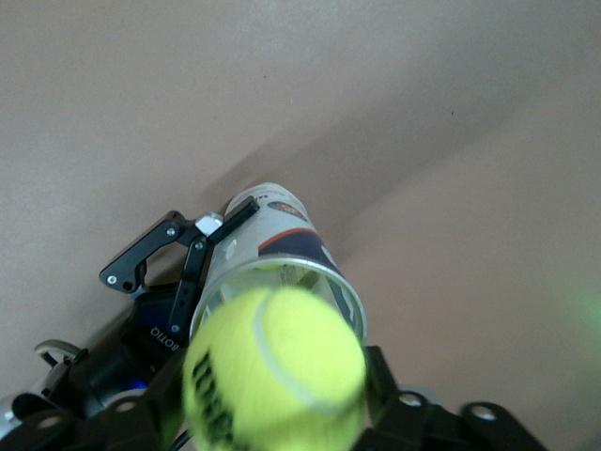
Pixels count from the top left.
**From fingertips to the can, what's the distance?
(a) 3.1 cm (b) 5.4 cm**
b

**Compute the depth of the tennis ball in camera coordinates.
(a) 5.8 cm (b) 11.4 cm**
b

